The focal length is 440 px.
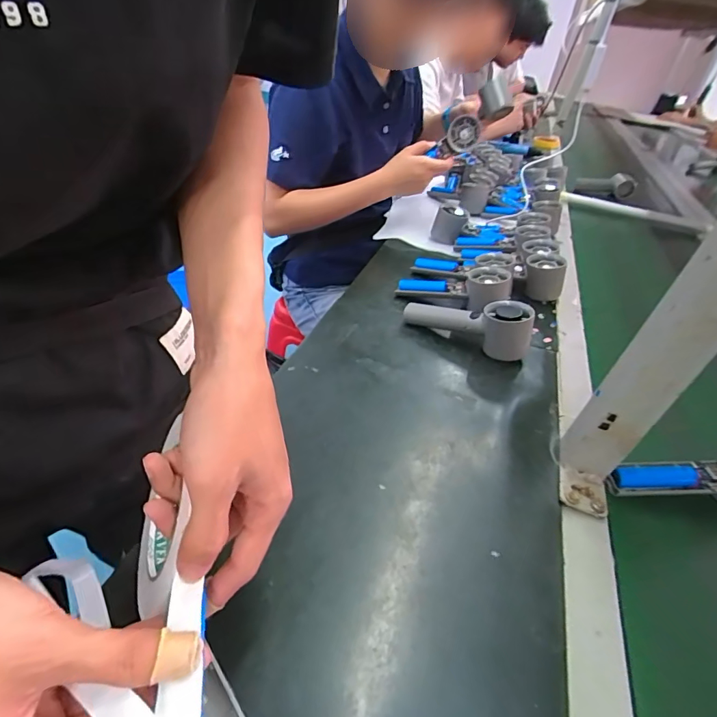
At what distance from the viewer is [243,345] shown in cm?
22.7

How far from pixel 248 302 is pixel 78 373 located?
0.484 ft

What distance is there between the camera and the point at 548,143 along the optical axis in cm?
153.4

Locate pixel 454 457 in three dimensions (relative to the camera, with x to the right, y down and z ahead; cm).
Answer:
(9.0, 9.3, 41.3)

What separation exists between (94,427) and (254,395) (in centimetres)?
16.5

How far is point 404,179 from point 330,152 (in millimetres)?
144

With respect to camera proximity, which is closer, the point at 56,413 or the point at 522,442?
the point at 56,413

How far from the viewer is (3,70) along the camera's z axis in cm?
16.4

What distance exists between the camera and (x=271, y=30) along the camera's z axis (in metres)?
0.290

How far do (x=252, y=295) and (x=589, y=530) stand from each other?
32.5cm

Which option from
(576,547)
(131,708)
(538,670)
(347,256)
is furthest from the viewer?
(347,256)

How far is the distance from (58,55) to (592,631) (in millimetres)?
428

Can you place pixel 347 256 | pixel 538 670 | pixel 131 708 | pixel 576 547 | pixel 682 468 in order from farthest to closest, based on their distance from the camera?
1. pixel 347 256
2. pixel 682 468
3. pixel 576 547
4. pixel 538 670
5. pixel 131 708

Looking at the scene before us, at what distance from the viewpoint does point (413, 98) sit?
926 millimetres

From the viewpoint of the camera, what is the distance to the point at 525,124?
4.712 feet

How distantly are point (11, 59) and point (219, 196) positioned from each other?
123mm

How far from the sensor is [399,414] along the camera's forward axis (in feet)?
1.499

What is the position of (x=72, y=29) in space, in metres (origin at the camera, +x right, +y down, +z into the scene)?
(-0.110, -0.127, 0.169)

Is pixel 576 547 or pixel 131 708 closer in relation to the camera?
pixel 131 708

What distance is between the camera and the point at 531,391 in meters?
0.511

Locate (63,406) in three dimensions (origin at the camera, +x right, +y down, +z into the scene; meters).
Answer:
(-0.196, 0.032, 0.292)

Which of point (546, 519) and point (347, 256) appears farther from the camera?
point (347, 256)

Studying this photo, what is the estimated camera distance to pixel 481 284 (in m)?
0.598
